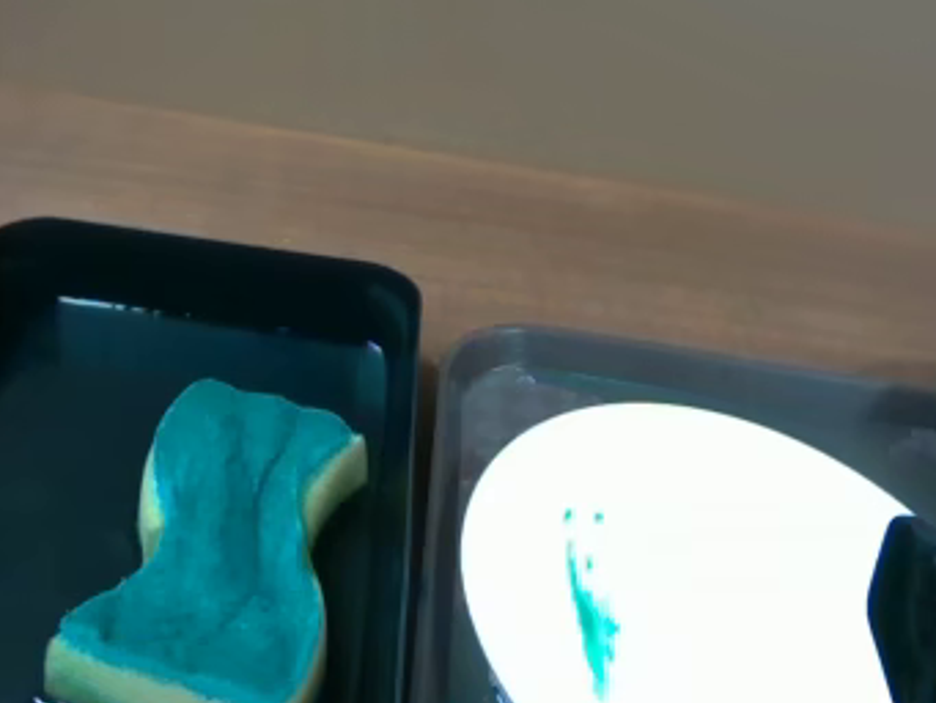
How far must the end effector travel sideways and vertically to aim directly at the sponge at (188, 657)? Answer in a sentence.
For the TCP to aim directly at the sponge at (188, 657), the required in-plane correction is 6.2 centimetres to the left and 12.4 centimetres down.
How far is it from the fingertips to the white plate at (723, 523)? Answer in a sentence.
The distance separating the white plate at (723, 523) from the fingertips is 28.0 centimetres.
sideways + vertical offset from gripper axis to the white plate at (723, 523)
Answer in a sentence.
The alignment correction needed for the white plate at (723, 523) in the gripper's own frame is 11.3 centimetres to the right and 17.1 centimetres down.
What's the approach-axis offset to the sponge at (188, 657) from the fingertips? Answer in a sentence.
The sponge at (188, 657) lies ahead of the gripper tips, along the gripper axis, by 9.0 centimetres.
